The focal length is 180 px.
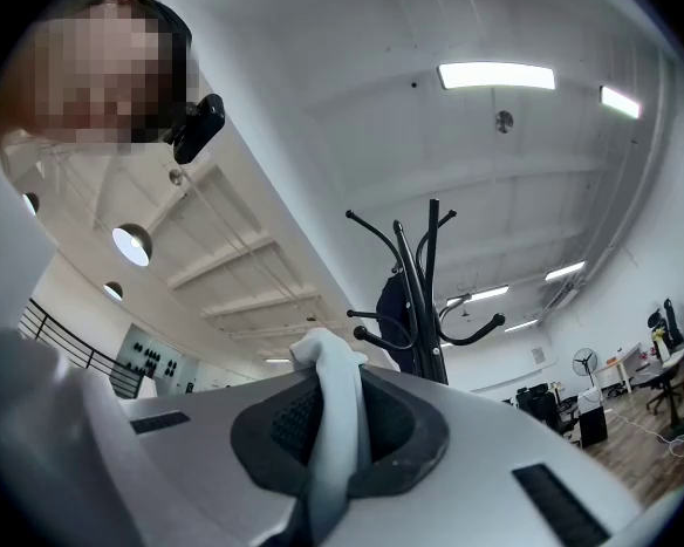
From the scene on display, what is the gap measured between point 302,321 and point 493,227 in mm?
4951

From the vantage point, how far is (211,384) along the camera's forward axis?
4840 mm

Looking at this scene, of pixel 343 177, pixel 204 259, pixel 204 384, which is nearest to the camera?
pixel 343 177

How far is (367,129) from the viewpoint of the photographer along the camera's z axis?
5.820 ft

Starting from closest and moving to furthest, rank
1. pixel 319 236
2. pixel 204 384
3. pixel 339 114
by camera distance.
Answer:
pixel 319 236, pixel 339 114, pixel 204 384

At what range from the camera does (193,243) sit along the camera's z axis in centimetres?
311.1

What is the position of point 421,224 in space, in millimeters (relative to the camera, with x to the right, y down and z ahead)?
(1275, -802, 2673)

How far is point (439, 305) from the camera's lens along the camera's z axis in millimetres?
3968

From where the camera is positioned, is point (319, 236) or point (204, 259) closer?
point (319, 236)

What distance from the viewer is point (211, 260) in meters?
3.352

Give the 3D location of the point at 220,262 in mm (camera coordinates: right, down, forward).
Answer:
(-2531, -230, 3306)

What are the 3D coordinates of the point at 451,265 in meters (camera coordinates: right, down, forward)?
(2.169, -0.171, 3.177)

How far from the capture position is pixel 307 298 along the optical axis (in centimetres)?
404.4

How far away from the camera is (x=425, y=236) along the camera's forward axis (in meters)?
0.423

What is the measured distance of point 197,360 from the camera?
5018mm

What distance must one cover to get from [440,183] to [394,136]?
3.046 feet

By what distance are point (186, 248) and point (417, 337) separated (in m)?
4.676

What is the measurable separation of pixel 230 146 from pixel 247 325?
18.874 ft

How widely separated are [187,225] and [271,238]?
1.818m

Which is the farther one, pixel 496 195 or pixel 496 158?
pixel 496 195

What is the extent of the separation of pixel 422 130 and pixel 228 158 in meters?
2.165

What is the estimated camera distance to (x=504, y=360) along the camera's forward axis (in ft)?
12.732

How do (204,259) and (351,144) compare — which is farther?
(204,259)
